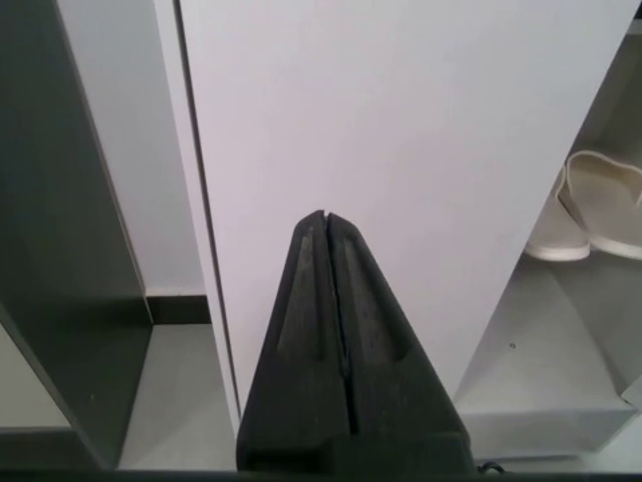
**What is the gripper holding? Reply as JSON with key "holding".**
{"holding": null}

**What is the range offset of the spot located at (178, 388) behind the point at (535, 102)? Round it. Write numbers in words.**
forty-one centimetres

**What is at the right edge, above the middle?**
a pair of pale slippers

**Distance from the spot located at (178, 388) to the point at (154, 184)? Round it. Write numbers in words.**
thirty-three centimetres

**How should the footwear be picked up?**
Grip one by its strap or the edge of its sole and lift it gently clear of the shelf.

